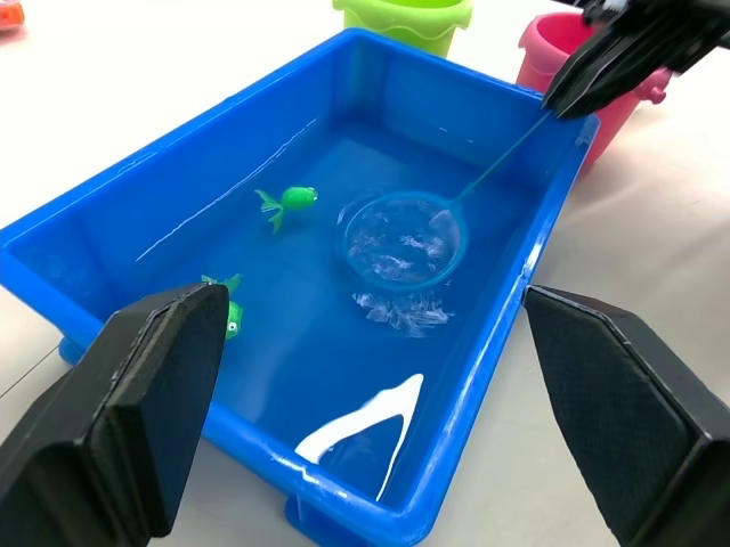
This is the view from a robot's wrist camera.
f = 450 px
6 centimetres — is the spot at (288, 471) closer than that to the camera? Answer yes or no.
No
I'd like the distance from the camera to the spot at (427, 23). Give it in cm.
34.7 centimetres
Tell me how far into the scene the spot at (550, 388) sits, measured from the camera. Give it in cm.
8.8 centimetres
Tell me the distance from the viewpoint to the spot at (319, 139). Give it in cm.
33.2 centimetres
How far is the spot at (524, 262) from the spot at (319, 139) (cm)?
19.7 centimetres
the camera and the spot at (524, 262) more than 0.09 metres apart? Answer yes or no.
Yes
